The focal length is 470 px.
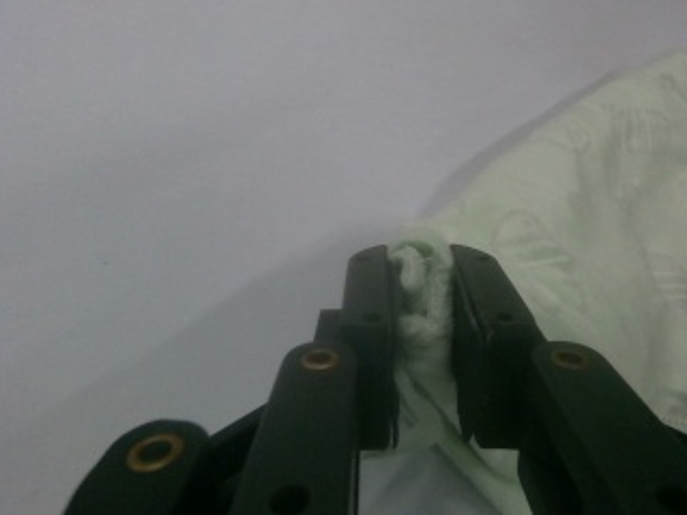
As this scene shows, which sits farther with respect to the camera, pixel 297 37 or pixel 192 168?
pixel 297 37

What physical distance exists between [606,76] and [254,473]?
236 mm

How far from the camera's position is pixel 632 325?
4.45 inches

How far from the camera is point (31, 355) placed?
100mm

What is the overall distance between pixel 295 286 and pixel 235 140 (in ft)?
0.17

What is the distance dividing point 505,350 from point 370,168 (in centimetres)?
9.0

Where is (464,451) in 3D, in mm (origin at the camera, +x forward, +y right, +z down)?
(85, 23, 36)

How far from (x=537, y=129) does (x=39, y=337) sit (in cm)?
16.8

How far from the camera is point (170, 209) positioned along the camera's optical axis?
12.6 centimetres

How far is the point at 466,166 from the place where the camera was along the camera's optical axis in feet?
0.51

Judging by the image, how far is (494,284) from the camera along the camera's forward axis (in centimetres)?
8.3

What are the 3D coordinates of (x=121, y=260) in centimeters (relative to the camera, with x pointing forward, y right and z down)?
(11.5, -5.3, 0.1)

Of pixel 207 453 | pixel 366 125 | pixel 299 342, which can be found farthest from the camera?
pixel 366 125

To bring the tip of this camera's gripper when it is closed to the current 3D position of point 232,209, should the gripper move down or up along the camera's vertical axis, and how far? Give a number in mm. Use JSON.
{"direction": "up", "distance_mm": 21}

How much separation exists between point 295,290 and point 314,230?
0.78 inches

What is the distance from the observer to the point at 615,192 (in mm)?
156

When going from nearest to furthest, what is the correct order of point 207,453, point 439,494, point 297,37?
1. point 207,453
2. point 439,494
3. point 297,37

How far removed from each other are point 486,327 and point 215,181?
9.1cm

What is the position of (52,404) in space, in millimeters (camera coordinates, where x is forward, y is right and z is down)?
(96, -57, 29)

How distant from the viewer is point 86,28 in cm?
15.7

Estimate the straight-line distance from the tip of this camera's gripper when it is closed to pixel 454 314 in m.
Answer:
0.03

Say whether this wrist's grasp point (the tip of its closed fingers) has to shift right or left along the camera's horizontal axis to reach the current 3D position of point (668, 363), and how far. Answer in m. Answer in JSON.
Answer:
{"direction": "right", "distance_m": 0.064}

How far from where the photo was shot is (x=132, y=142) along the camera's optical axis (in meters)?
0.14

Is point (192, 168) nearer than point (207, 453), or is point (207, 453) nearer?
point (207, 453)

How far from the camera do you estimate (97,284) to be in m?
0.11

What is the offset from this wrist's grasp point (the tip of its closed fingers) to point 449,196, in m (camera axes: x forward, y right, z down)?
(0.034, 0.017, -0.027)

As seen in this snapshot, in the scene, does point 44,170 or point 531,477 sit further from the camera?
point 44,170
